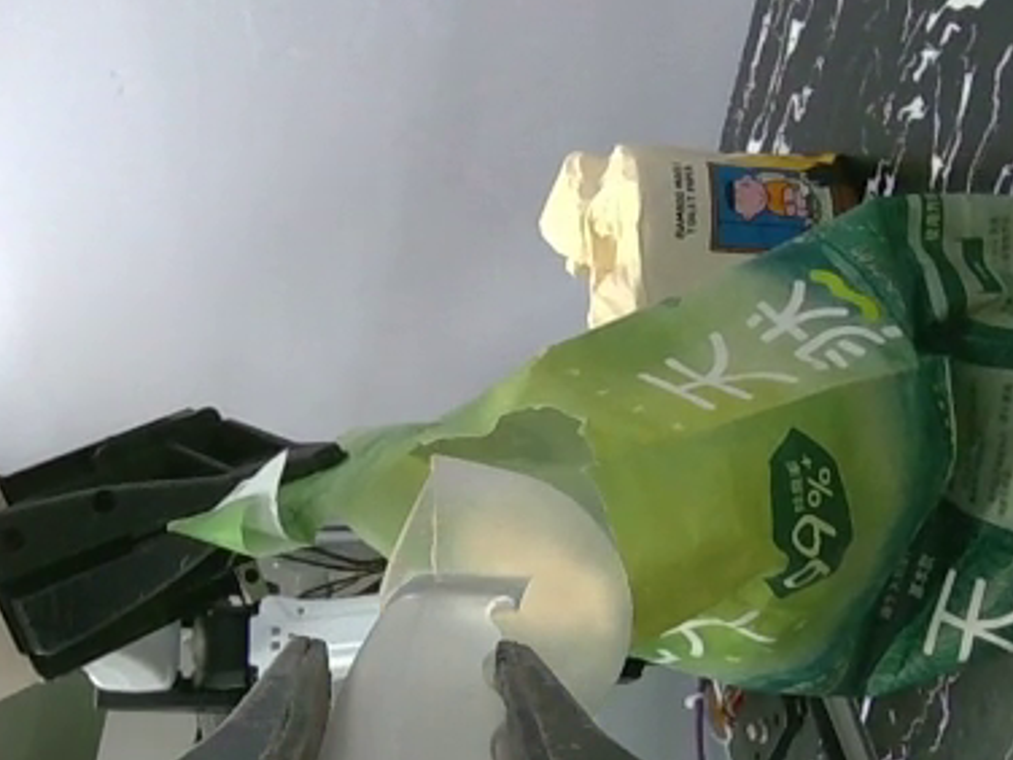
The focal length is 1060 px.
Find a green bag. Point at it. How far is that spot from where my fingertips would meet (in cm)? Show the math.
Where the fingertips would meet: at (421, 661), depth ≈ 14.9 cm
Green bag: at (952, 429), depth ≈ 27.8 cm
Forward = object depth - fingertip depth = 27.8 - 14.9 = 12.9 cm
Right of the fingertips ≈ 13.9 cm
Down from the fingertips ≈ -4.4 cm
Straight-line distance = √(forward² + right² + down²) = √(12.9² + 13.9² + (-4.4)²) = 19.5 cm
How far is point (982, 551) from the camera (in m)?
0.30
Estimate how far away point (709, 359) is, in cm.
26.7
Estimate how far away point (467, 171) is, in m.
0.76
